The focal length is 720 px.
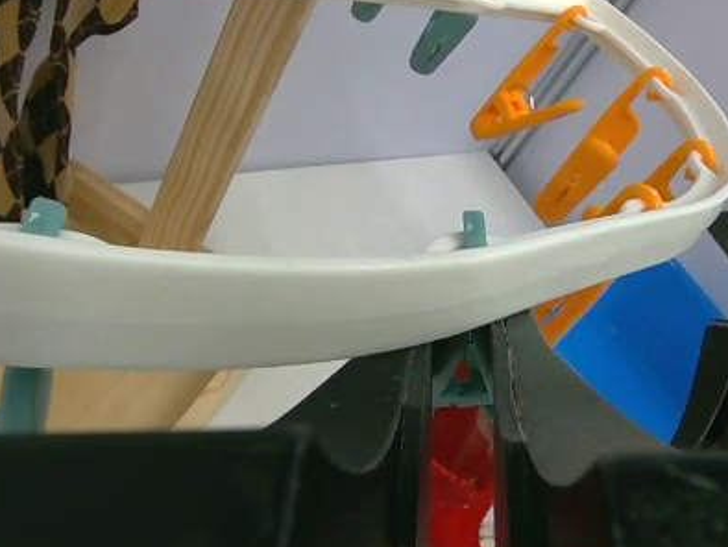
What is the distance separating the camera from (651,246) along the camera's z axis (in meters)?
0.15

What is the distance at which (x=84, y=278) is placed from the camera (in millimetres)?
91

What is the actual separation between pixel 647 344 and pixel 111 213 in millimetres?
647

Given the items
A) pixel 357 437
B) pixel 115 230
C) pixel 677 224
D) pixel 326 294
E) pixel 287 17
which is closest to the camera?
pixel 357 437

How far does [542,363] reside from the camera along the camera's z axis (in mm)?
102

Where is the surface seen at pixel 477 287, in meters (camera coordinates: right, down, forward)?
(0.018, 0.002, 0.114)

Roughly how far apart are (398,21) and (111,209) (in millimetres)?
339

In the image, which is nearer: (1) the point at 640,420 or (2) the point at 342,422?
(2) the point at 342,422

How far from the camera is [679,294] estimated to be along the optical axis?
0.86 m

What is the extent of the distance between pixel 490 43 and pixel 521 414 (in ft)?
2.74

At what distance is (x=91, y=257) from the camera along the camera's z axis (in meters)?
0.09

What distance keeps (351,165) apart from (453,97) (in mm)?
158

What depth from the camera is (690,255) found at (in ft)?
2.88

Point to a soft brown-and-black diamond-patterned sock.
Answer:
(19, 45)

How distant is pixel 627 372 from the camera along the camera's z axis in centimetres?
87.9

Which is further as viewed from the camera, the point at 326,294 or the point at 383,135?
the point at 383,135

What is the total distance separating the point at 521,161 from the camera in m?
1.07

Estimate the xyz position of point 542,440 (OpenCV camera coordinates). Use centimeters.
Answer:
(1.9, 1.8, 7.7)
